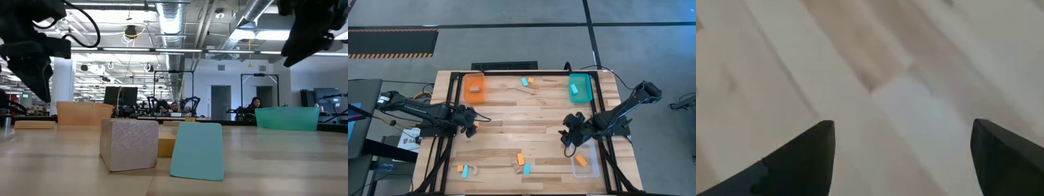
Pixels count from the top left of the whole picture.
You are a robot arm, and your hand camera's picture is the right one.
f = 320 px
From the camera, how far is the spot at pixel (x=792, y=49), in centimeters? 27.7 cm
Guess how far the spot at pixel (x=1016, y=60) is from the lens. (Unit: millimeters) 249 mm
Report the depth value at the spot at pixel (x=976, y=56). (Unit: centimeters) 25.4 cm
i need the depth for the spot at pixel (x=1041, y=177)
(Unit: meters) 0.068 m
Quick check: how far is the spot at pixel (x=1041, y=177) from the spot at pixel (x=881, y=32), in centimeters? 21.6 cm
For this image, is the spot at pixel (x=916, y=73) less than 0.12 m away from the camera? no
